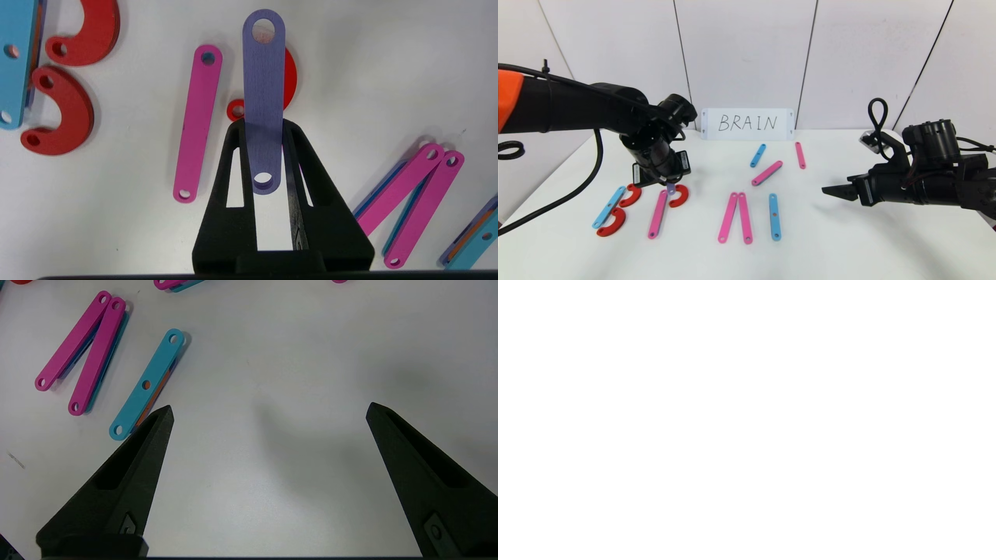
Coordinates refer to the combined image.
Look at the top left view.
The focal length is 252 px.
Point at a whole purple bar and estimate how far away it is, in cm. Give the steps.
Position in the image: (263, 97)
Edges: (244, 102), (283, 102)
Span in the image = 283 − 244 = 39 px
Real span ≈ 1.9 cm
Distance = focal length × real span / span in the image = 252 × 1.9 / 39 = 12.3 cm
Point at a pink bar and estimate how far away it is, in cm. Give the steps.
Position in the image: (198, 122)
Edges: (183, 203), (210, 45)
Span in the image = √((210 − 183)² + (203 − 45)²) = 160 px
Real span ≈ 13.0 cm
Distance = focal length × real span / span in the image = 252 × 13.0 / 160 = 20.5 cm
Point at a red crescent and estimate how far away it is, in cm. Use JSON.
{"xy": [290, 77], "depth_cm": 18.7}
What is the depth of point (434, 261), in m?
0.256
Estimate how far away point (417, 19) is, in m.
0.180
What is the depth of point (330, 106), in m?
0.199
